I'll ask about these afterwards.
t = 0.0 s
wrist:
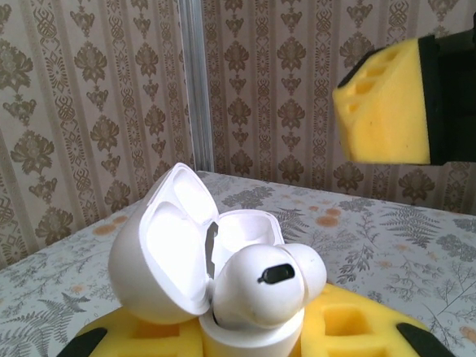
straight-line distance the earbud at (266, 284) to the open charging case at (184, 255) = 2.5cm
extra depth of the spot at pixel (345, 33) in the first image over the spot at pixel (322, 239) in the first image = 10.4cm
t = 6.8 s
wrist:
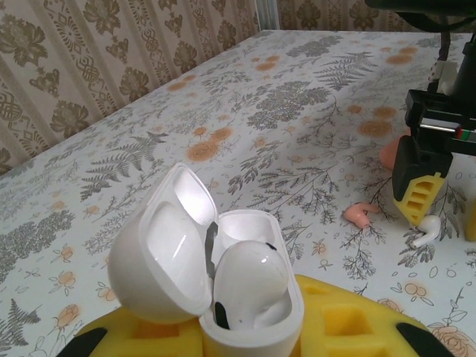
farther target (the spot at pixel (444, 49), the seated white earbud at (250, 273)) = the spot at pixel (444, 49)
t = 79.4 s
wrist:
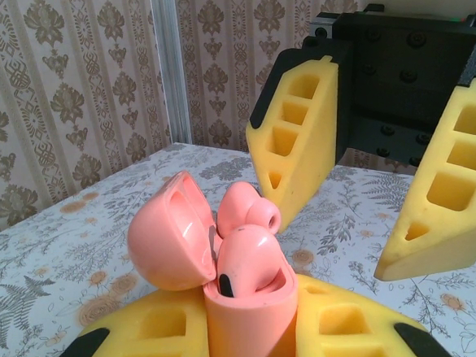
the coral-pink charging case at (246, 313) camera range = 6.3cm
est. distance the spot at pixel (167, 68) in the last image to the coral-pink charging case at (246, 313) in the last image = 80.1cm
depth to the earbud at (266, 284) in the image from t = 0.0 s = 5.7cm
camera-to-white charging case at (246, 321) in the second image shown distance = 6.2cm
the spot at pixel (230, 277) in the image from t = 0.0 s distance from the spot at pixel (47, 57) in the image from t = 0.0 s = 59.7cm
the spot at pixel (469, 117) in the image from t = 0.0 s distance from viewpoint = 14.4cm
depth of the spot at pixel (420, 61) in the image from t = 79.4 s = 11.9cm
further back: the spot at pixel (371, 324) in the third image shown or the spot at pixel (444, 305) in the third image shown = the spot at pixel (444, 305) in the third image shown
